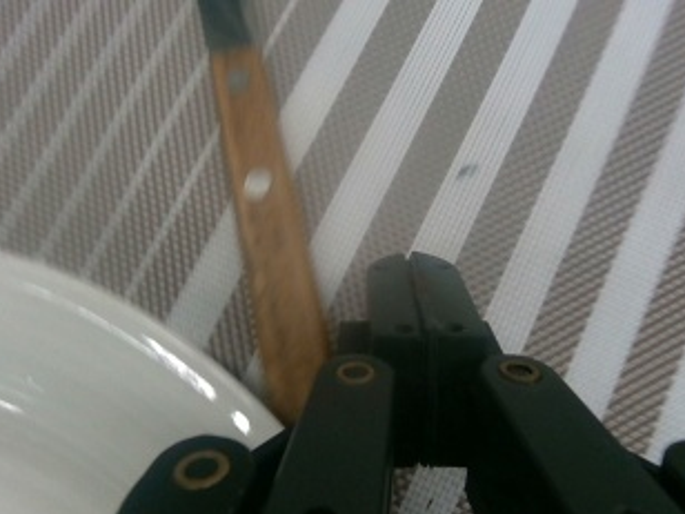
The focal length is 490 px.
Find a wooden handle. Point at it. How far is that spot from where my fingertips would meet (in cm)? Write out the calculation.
Where the fingertips would meet: pixel (402, 294), depth ≈ 11.2 cm
Wooden handle: pixel (288, 305), depth ≈ 11.4 cm
Ahead = object depth - fingertip depth = 11.4 - 11.2 = 0.2 cm
Right of the fingertips ≈ -2.7 cm
Down from the fingertips ≈ 0.3 cm
Straight-line distance = √(ahead² + right² + down²) = √(0.2² + (-2.7)² + 0.3²) = 2.7 cm
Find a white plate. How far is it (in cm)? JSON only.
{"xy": [30, 455], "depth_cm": 9.7}
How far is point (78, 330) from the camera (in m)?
0.086
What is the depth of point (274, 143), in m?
0.122
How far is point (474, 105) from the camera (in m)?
0.124
